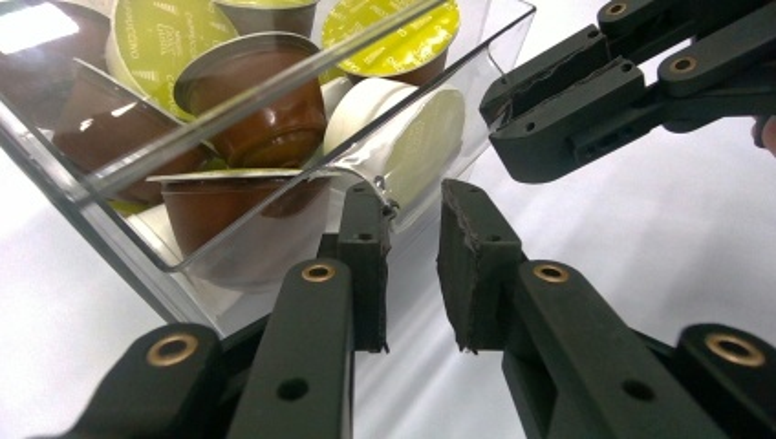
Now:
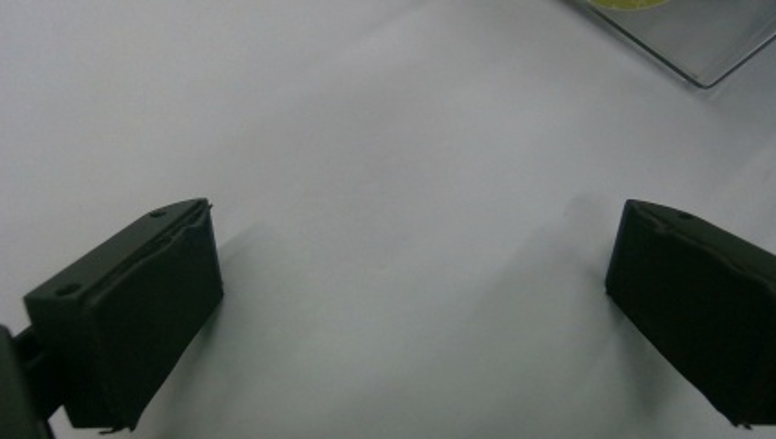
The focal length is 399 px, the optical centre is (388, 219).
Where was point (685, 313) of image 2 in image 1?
on the gripper
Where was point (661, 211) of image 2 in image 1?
on the gripper
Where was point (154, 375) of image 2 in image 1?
on the gripper
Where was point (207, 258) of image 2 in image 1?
on the gripper
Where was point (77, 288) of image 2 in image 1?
on the gripper
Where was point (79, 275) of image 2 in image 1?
on the gripper
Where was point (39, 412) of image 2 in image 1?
on the gripper
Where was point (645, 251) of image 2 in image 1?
on the gripper
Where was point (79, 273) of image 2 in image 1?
on the gripper
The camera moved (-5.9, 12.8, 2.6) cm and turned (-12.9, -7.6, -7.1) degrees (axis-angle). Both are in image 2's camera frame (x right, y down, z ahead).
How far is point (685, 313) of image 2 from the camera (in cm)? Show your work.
In image 1: it moves with the camera, so can't triangulate
Depth ≈ 6.9 cm
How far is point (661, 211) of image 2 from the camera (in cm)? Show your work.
In image 1: it moves with the camera, so can't triangulate
Depth ≈ 8.1 cm
